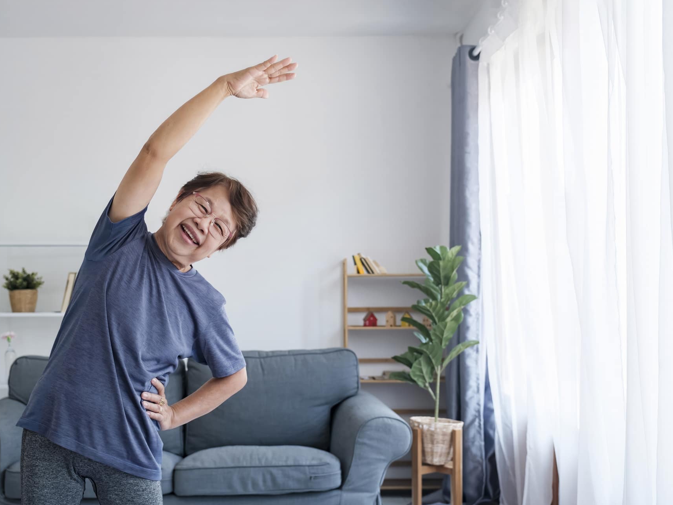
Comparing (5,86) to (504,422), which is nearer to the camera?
(504,422)

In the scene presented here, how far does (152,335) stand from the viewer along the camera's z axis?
4.05 feet

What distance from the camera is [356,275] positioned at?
3.79 metres

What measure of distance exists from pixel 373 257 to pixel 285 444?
1.37m

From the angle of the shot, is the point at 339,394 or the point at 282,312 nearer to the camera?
the point at 339,394

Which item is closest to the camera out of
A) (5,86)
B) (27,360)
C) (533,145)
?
(533,145)

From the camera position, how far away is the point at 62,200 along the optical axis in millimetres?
3907

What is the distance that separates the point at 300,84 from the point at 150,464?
3.18 m

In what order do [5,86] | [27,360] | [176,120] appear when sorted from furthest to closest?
[5,86]
[27,360]
[176,120]

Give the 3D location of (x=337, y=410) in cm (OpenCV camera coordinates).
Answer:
(1, 78, 313)

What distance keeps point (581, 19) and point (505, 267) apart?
1.27m

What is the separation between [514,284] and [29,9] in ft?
10.0

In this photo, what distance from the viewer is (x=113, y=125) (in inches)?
156

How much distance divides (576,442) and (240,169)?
8.30ft

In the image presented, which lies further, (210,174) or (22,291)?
(22,291)

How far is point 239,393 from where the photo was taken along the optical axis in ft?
10.3

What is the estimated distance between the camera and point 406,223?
13.3 feet

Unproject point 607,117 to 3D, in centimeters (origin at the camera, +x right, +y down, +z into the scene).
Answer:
(82, -41, 193)

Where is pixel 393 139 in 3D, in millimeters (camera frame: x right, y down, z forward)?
(364, -727, 4067)

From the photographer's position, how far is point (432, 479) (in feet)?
12.7

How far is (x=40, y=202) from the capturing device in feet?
12.8

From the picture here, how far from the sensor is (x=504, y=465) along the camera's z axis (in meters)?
3.11

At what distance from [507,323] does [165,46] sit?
2710 millimetres
